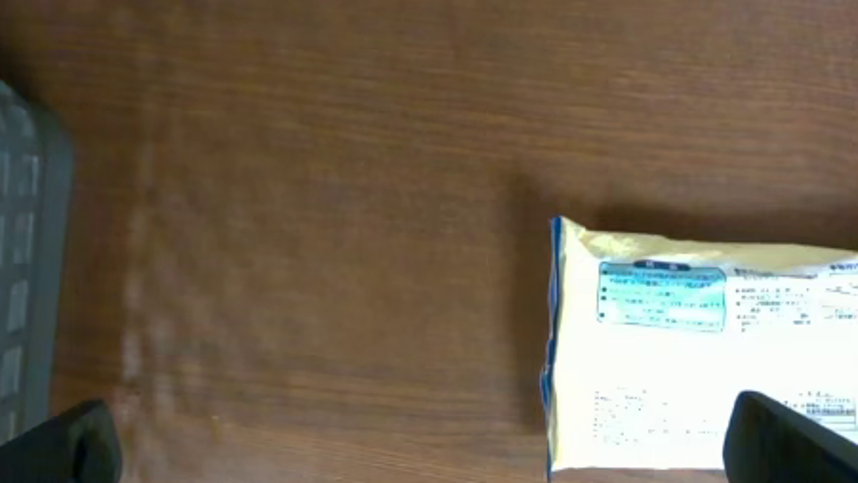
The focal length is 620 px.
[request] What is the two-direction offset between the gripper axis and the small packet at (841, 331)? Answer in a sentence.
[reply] Move 0.203 m right and 0.113 m down.
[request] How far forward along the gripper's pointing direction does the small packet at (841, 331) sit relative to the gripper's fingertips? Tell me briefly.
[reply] 0.175 m forward.
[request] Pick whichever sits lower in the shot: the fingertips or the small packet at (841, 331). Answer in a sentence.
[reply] The fingertips are lower in the shot.
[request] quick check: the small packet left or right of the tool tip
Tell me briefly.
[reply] Easy: right.
